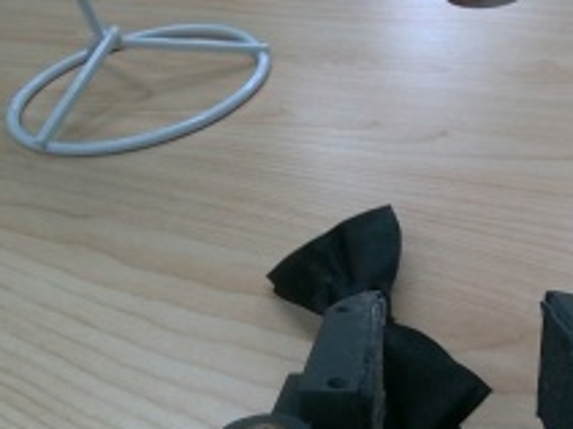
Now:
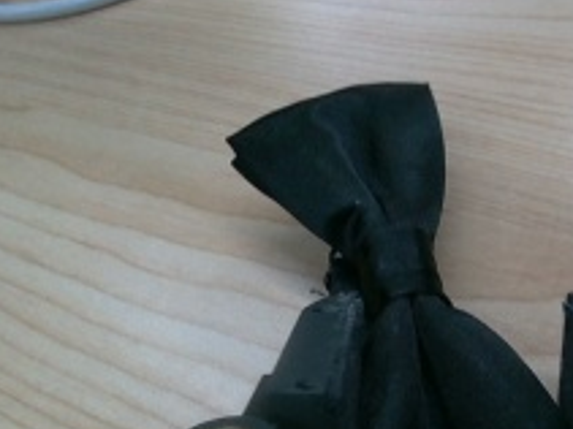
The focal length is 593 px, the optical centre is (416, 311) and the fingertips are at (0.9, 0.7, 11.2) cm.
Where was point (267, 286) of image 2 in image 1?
[259, 341]
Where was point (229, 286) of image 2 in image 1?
[232, 341]
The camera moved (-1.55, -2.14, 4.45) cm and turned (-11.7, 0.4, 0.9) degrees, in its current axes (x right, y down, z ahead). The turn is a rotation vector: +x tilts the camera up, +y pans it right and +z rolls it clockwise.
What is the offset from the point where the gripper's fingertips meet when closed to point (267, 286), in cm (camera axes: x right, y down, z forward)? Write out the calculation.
In image 1: (259, 341)
Lens distortion: small
With the camera's turn undone = (259, 341) rotated by (11.7, -0.4, -0.9) degrees = (252, 222)
Disparity in y = 222 − 286 = -64 px
Pixels from centre = 222 − 311 = -89 px
Depth = (focal length × move down − pixels from centre × move ahead) / disparity = (593 × (-2.14) − (-89) × 4.45) / (-64) = (-1269.02 − (-396.05)) / (-64) = -872.97 / (-64) = 13.6 cm
Right of the camera = (x − centre x) × depth / focal length = (267 − 416) × 13.6 / 593 = -3.4 cm
Down from the camera = (y − centre y) × depth / focal length = (286 − 311) × 13.6 / 593 = -0.6 cm
Offset = (right, down, depth) − fingertips = (-3.4, -0.6, 13.6) − (0.9, 0.7, 11.2) = (-4.3, -1.3, 2.4) cm
Is that point where the fingertips would close? no
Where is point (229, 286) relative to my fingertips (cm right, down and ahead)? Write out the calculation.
In image 1: (232, 341)
Lens distortion: small
With the camera's turn undone = (232, 341) rotated by (11.7, -0.4, -0.9) degrees = (225, 222)
Disparity in y = 222 − 286 = -64 px
Pixels from centre = 222 − 311 = -89 px
Depth = (focal length × move down − pixels from centre × move ahead) / disparity = (593 × (-2.14) − (-89) × 4.45) / (-64) = (-1269.02 − (-396.05)) / (-64) = -872.97 / (-64) = 13.6 cm
Right of the camera = (x − centre x) × depth / focal length = (229 − 416) × 13.6 / 593 = -4.3 cm
Down from the camera = (y − centre y) × depth / focal length = (286 − 311) × 13.6 / 593 = -0.6 cm
Offset = (right, down, depth) − fingertips = (-4.3, -0.6, 13.6) − (0.9, 0.7, 11.2) = (-5.2, -1.3, 2.4) cm
Is that point where the fingertips would close? no
